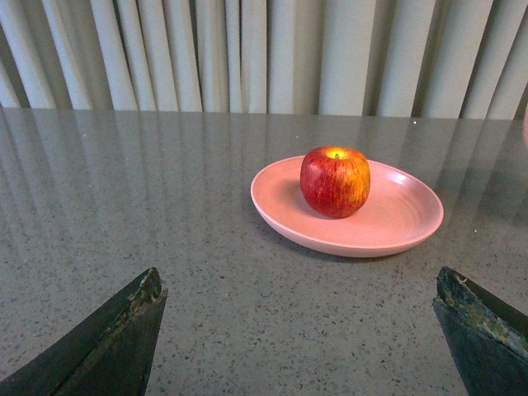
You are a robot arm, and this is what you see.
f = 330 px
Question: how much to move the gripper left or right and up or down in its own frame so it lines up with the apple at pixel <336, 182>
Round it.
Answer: right 6 cm, down 7 cm

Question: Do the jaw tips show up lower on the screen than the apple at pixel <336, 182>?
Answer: yes

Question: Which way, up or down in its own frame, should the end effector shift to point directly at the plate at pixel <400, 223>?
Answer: down

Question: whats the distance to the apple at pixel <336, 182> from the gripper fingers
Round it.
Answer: 22 cm

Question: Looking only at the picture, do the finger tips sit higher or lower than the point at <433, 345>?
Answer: higher

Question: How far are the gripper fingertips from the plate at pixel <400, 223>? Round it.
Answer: 26 cm

